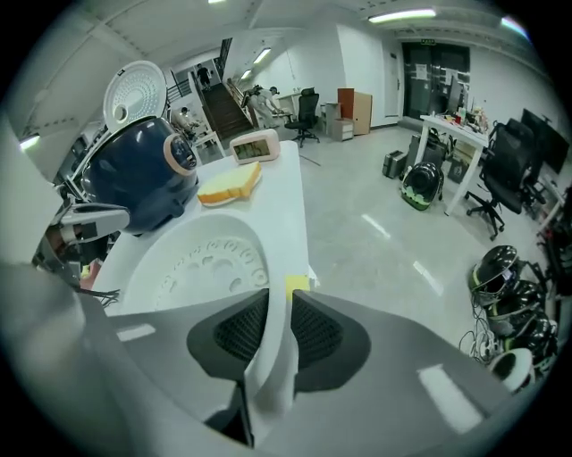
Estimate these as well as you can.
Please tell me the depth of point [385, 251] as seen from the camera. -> Estimated at 32.1 inches.
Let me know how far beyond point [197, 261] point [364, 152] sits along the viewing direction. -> Looks like 65.5 inches.
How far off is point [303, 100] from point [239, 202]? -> Roughly 120.2 inches in a straight line.
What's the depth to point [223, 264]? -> Depth: 5.9 inches.
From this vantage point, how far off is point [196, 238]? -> 6.5 inches or so.
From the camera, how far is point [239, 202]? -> Depth: 9.3 inches.
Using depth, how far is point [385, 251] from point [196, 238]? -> Straight line: 42.3 inches.
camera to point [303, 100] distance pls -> Roughly 81.6 inches from the viewpoint.
